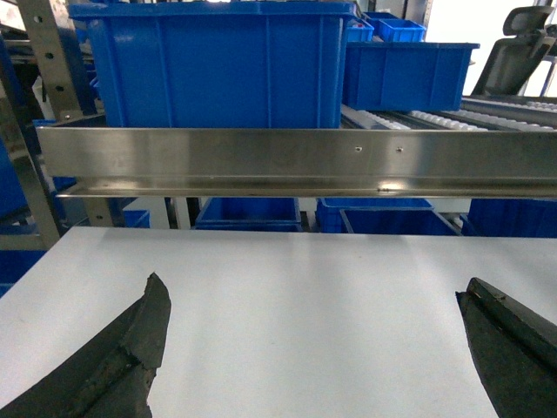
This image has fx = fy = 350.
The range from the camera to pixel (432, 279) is 19.5 inches.
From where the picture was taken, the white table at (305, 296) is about 18.2 inches away.
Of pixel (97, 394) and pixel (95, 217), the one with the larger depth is pixel (95, 217).
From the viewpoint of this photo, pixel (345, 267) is 20.2 inches away.
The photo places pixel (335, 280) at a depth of 19.3 inches.
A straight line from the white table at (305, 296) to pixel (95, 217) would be 18.7 inches long.
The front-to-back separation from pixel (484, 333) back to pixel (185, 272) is 16.3 inches.
